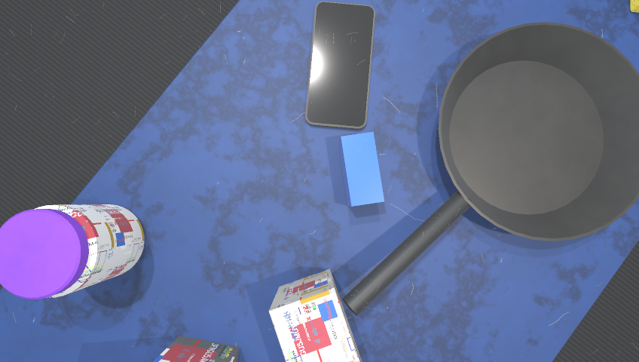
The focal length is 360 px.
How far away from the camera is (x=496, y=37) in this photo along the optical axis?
0.40 metres

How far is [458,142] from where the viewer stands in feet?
1.42

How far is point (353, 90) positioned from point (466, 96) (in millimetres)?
137

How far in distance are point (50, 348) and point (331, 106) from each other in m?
0.43

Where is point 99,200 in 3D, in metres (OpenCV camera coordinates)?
(-0.259, 0.023, 0.428)

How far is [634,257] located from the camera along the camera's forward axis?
3.466ft

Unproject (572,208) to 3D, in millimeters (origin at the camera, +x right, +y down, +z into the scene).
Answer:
(294, 32, 422)

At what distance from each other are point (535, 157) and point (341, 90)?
24.4 cm

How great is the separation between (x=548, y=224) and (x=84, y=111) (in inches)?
46.51

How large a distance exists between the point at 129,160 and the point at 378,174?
293 mm

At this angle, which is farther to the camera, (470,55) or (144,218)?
(144,218)

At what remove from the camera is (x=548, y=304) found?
0.43 m

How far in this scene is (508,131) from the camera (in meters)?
0.43

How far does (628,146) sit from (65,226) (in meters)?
0.58

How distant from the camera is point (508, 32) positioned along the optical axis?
401 mm

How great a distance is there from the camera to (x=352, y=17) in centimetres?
43.6

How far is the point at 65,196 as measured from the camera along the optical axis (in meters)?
1.05

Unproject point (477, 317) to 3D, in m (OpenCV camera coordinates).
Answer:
(0.185, 0.159, 0.424)

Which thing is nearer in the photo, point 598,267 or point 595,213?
point 595,213

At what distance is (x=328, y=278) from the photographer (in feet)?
1.23
